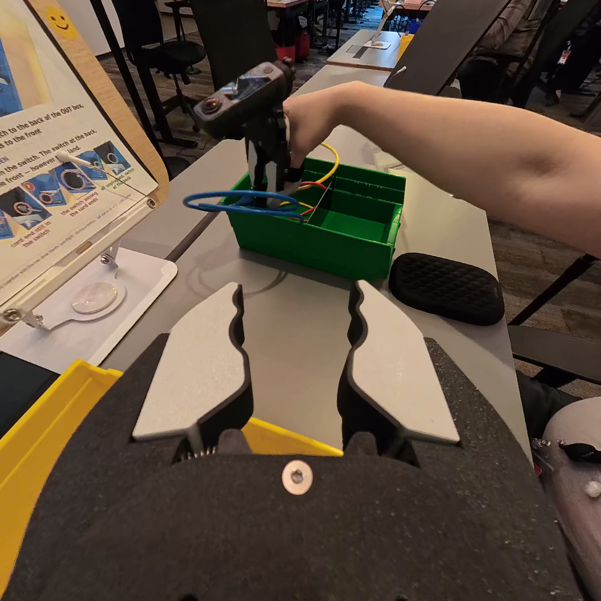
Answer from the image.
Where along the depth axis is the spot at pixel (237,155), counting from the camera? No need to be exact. The camera sees the spot at pixel (237,155) at a depth of 73 cm.
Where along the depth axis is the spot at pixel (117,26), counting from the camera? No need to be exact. The camera sees the spot at pixel (117,26) at a depth of 381 cm.
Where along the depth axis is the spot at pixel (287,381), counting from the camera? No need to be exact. The camera sees the spot at pixel (287,381) at a depth of 34 cm.
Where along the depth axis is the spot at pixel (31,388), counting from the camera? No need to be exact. The camera sees the spot at pixel (31,388) at a depth of 32 cm.
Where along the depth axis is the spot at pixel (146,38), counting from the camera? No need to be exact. The camera sees the spot at pixel (146,38) at a depth of 215 cm.
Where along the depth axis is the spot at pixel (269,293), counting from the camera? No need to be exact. The camera sees the spot at pixel (269,293) at a depth of 43 cm.
